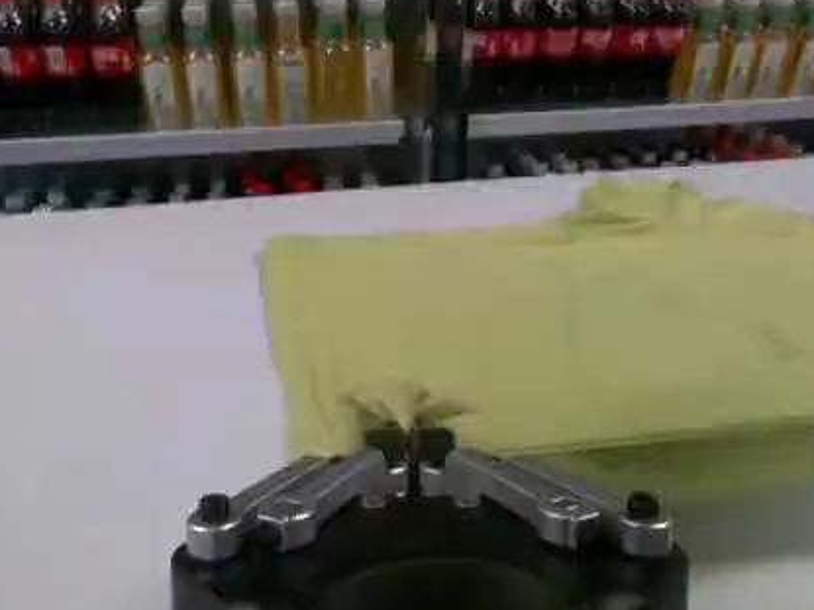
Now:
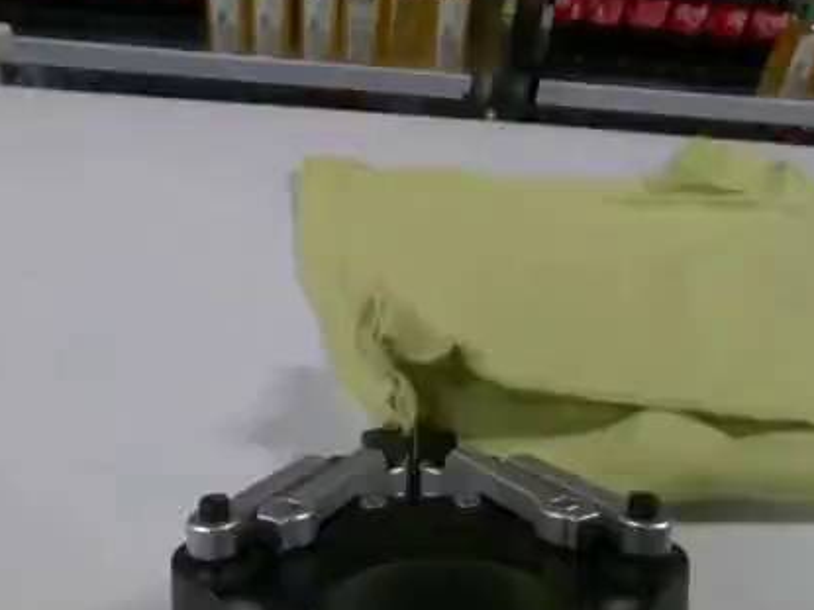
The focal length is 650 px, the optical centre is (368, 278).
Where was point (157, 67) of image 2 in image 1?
[101, 153]
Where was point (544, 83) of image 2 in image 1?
[472, 118]
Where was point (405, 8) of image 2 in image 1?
[332, 66]
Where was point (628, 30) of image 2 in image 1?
[543, 60]
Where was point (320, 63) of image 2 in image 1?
[259, 128]
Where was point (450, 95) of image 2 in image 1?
[386, 140]
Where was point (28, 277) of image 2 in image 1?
[34, 432]
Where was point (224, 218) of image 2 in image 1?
[200, 336]
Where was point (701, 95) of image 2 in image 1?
[618, 109]
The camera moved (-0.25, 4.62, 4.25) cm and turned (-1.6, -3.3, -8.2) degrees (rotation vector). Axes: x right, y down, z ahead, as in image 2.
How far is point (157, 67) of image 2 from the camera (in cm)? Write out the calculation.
In image 1: (101, 153)
Lens distortion: small
Without the rotation = (101, 153) rotated by (1.6, 3.3, 8.2) degrees = (163, 103)
Disparity in y = 103 - 67 = 36 px
Pixels from centre = 103 - 278 = -175 px
Depth = (focal length · move down - pixels from centre · move ahead) / disparity = (650 · 4.62 - (-175) · 4.25) / 36 = (3003 - (-743.75)) / 36 = 3746.75 / 36 = 104.1 cm
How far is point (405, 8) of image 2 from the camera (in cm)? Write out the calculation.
In image 1: (332, 66)
Lens distortion: small
Without the rotation = (332, 66) rotated by (1.6, 3.3, 8.2) degrees = (401, 46)
Disparity in y = 46 - 8 = 38 px
Pixels from centre = 46 - 278 = -232 px
Depth = (focal length · move down - pixels from centre · move ahead) / disparity = (650 · 4.62 - (-232) · 4.25) / 38 = (3003 - (-986)) / 38 = 3989 / 38 = 105.0 cm
